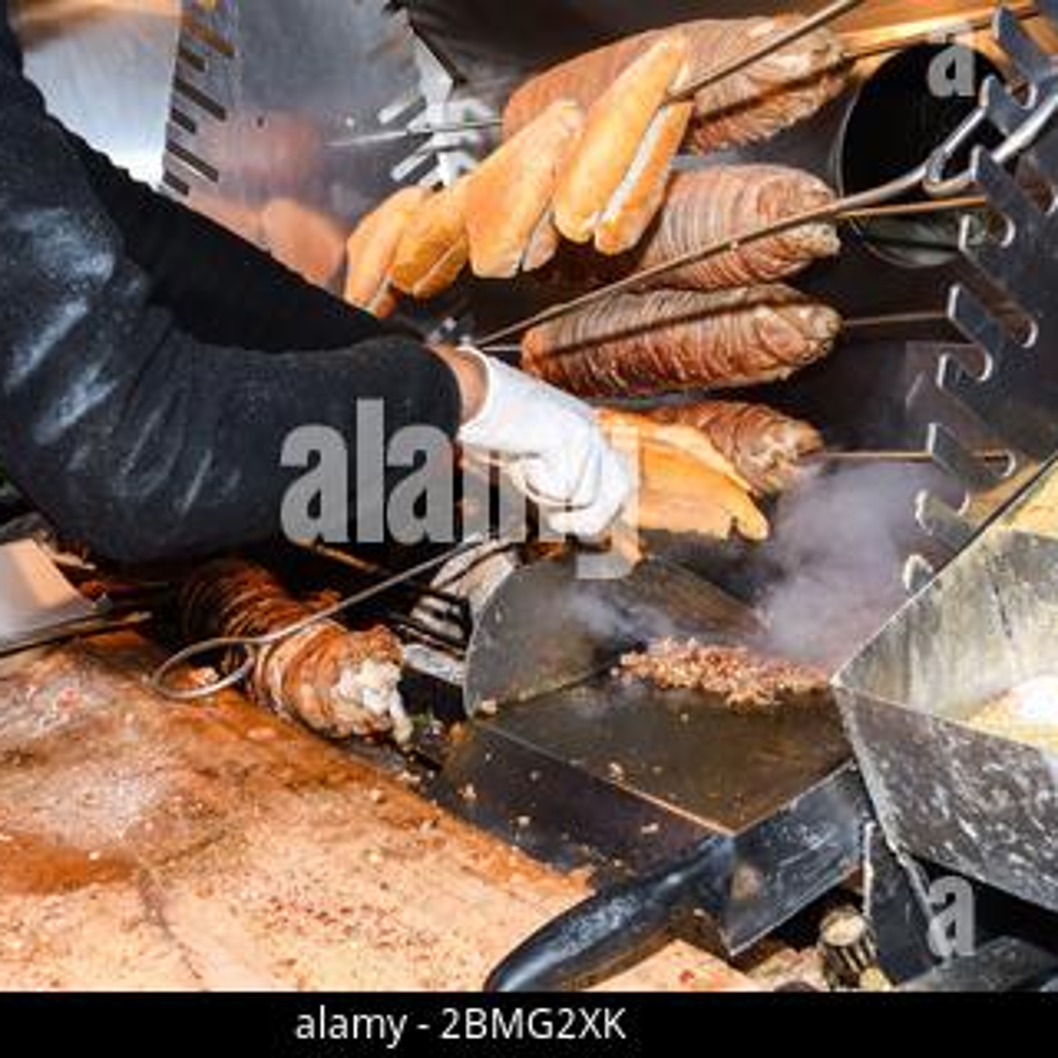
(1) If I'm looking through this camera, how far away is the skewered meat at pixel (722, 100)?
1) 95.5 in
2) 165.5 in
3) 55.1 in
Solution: 3)
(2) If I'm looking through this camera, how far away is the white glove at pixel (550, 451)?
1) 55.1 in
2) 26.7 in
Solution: 1)
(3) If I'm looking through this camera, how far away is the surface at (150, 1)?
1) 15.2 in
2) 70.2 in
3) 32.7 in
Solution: 2)
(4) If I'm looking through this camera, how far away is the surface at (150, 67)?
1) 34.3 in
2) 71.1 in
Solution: 2)
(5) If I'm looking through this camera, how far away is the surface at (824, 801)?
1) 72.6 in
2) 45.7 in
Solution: 2)
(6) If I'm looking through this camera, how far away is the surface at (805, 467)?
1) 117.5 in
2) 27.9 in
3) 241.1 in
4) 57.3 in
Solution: 4)
